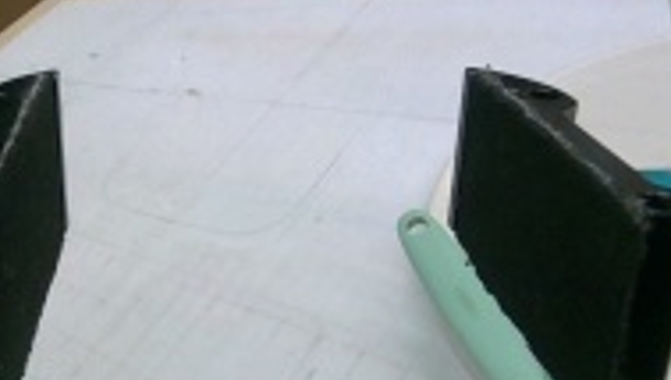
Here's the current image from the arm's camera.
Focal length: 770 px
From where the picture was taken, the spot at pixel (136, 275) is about 0.376 m away.
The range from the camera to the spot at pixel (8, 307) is 0.077 m.
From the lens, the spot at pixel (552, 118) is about 0.090 m away.
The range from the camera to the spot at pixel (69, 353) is 0.349 m.
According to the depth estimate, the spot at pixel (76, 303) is 0.374 m from the camera.
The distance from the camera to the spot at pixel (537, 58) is 0.399 m.
